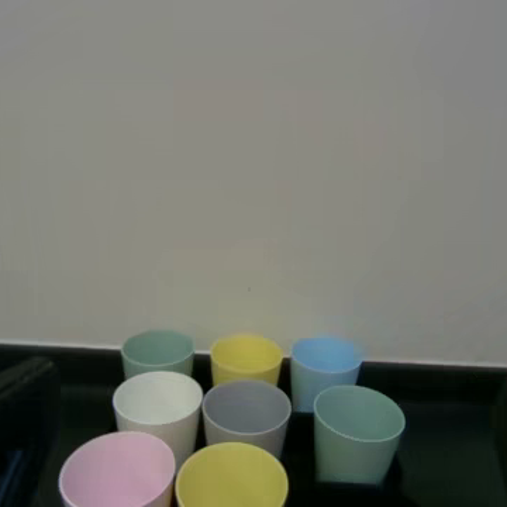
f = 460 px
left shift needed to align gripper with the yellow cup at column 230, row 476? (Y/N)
Y

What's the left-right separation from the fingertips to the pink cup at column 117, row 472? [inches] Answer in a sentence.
The arm's lateral step to align the jaws with the pink cup at column 117, row 472 is 4.3 in left.

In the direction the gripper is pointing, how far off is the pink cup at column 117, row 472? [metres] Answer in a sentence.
The along-axis distance from the fingertips to the pink cup at column 117, row 472 works out to 0.149 m.

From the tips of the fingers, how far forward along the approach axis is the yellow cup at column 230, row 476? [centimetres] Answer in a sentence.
Measured along the approach axis, the fingertips are short of the yellow cup at column 230, row 476 by 15.4 cm.

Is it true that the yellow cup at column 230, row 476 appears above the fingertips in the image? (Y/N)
N.

